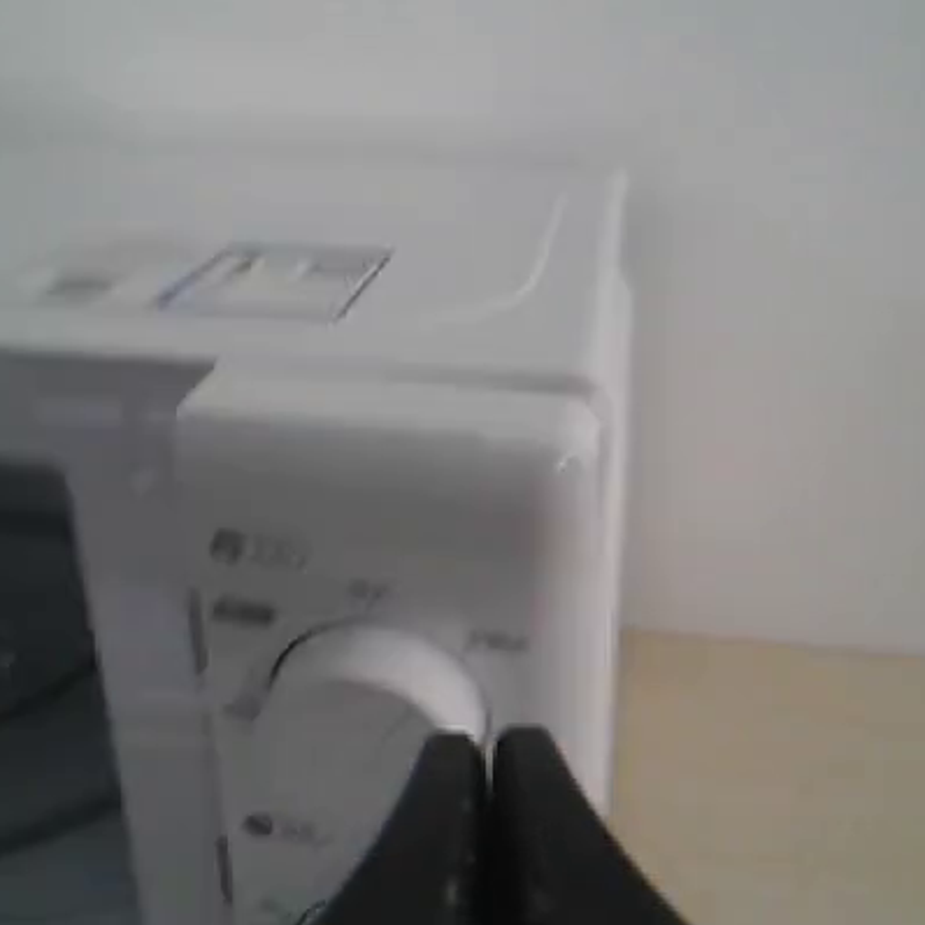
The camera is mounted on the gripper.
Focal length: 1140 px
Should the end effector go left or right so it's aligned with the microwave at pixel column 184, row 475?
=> left
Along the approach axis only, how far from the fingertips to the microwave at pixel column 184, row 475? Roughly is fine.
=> 10 cm
